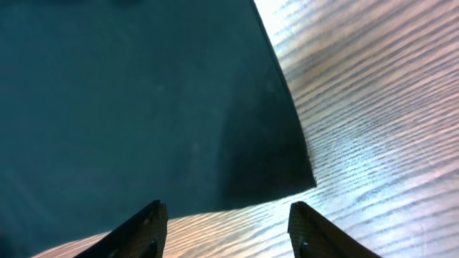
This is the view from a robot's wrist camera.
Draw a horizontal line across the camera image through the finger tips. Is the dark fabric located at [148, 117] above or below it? above
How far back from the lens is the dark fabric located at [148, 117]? ~16 cm
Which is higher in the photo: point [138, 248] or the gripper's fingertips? the gripper's fingertips
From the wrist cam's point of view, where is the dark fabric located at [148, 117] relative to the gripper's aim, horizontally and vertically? left: 6 cm, then up: 1 cm
